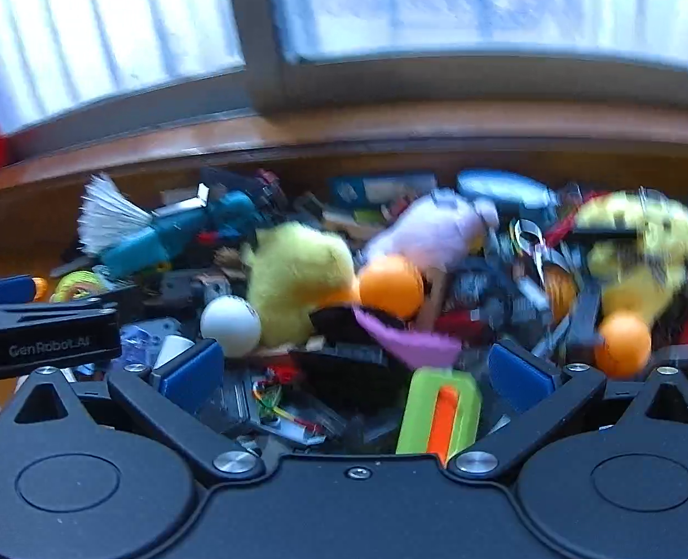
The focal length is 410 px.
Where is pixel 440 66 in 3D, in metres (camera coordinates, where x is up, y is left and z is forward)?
(0.207, -0.094, 0.356)

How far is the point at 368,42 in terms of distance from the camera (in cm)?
41.3

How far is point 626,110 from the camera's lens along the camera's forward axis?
312mm

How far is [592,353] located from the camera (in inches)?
8.57

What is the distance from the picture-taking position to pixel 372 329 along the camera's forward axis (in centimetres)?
22.5

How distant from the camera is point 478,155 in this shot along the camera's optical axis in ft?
1.012

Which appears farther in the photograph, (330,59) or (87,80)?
(87,80)

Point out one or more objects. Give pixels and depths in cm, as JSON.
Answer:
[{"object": "green-and-orange cutter", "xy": [441, 411], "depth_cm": 19.8}]

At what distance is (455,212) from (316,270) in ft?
0.333

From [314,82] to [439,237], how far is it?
23.5 cm

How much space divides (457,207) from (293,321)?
0.136m

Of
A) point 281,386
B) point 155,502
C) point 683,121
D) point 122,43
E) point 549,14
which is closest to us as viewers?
point 155,502

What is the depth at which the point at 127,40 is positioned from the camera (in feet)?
1.666

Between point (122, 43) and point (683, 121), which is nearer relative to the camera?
point (683, 121)

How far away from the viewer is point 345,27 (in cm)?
40.1

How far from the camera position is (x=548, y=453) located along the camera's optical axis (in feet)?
0.181

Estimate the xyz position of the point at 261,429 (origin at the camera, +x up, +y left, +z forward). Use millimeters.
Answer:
(-83, 45, 213)

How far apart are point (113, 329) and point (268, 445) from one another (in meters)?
0.103
